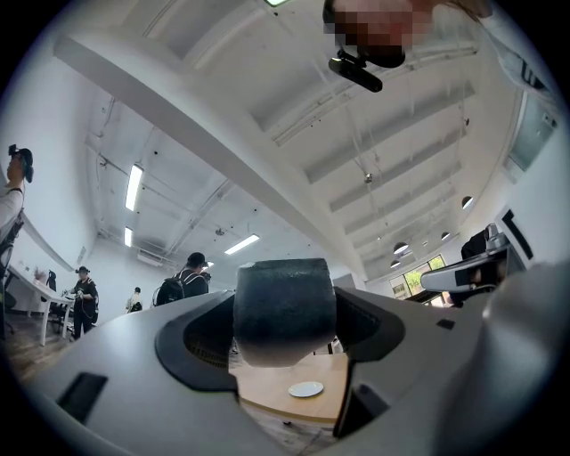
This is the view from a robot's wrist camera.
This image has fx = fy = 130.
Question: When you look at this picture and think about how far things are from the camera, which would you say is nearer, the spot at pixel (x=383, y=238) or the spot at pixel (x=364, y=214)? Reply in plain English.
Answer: Between the spot at pixel (x=383, y=238) and the spot at pixel (x=364, y=214), the one that comes first in depth is the spot at pixel (x=364, y=214).

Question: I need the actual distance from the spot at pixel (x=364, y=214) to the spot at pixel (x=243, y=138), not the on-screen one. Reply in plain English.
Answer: A string stretched from the spot at pixel (x=364, y=214) to the spot at pixel (x=243, y=138) would measure 4.55 metres.

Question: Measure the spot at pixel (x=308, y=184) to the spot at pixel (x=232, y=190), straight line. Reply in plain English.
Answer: Straight-line distance, the spot at pixel (x=308, y=184) to the spot at pixel (x=232, y=190): 1.65 metres.

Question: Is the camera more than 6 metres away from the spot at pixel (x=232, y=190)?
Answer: No

